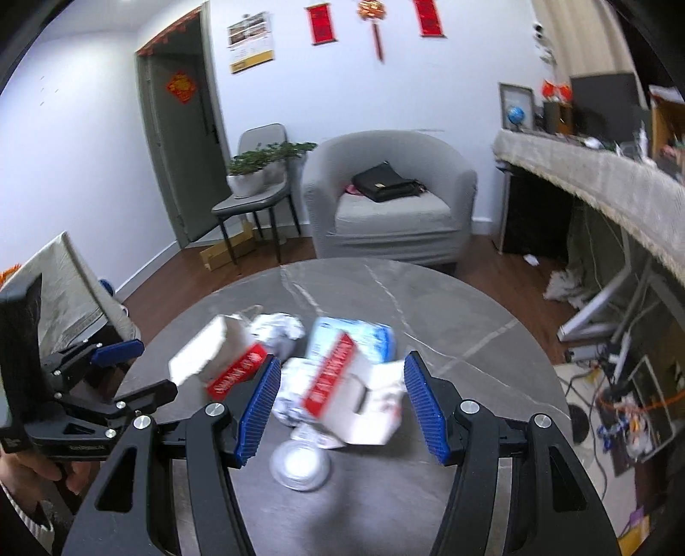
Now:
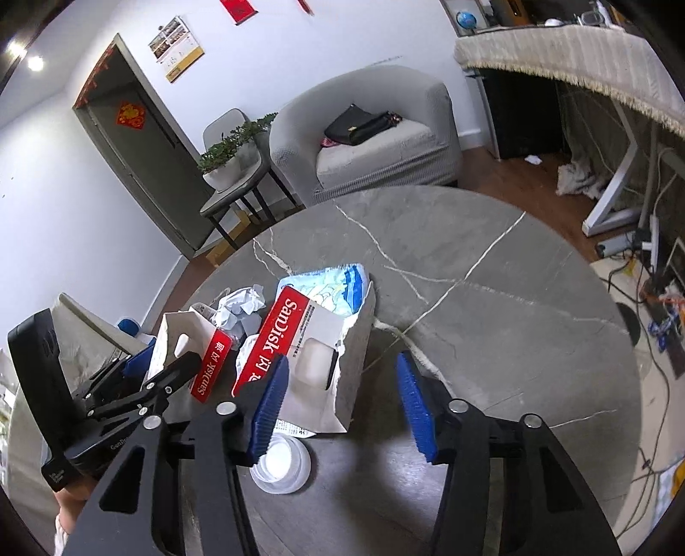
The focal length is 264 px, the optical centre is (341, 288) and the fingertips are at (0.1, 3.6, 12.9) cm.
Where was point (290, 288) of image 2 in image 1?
[348, 333]
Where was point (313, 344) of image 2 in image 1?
[352, 379]
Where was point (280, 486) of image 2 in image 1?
[299, 483]
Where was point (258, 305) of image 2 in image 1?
[300, 334]
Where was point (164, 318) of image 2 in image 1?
[218, 318]
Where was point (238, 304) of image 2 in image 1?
[283, 327]
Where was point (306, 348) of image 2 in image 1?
[349, 380]
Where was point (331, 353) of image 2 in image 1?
[362, 388]
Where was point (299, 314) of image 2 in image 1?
[349, 354]
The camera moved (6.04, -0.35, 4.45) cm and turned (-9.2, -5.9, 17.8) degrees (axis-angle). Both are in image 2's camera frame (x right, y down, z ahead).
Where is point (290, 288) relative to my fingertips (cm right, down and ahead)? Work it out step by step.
Same point in image 1: (348, 333)
Lens distortion: small
Without the rotation = (348, 333) rotated by (9.2, 5.9, -17.8) degrees = (382, 283)
Disparity in x = 382 - 290 = 92 px
Pixels from centre = 382 - 341 = 41 px
Depth = (focal length * move right - pixels from centre * move ahead) / disparity = (264 * 6.04 - 41 * 4.45) / 92 = (1594.56 - 182.45) / 92 = 1412.11 / 92 = 15.3 cm
Right of the camera = (x - centre x) * depth / focal length = (290 - 341) * 15.3 / 264 = -3.0 cm
Down from the camera = (y - centre y) * depth / focal length = (288 - 288) * 15.3 / 264 = 0.0 cm
From the fingertips = (right, down, depth) - fingertips = (-3.0, 0.0, 15.3) - (0.1, 3.6, 12.9) = (-3.1, -3.6, 2.4) cm
Between the fingers? no
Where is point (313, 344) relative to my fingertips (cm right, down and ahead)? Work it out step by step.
Same point in image 1: (352, 379)
Lens distortion: small
Without the rotation = (352, 379) rotated by (9.2, 5.9, -17.8) degrees = (398, 324)
Disparity in x = 398 - 313 = 85 px
Pixels from centre = 398 - 341 = 57 px
Depth = (focal length * move right - pixels from centre * move ahead) / disparity = (264 * 6.04 - 57 * 4.45) / 85 = (1594.56 - 253.65) / 85 = 1340.91 / 85 = 15.8 cm
Right of the camera ~ -1.7 cm
Down from the camera ~ 3.5 cm
From the fingertips = (right, down, depth) - fingertips = (-1.7, 3.5, 15.8) - (0.1, 3.6, 12.9) = (-1.8, -0.1, 2.9) cm
Between the fingers? no
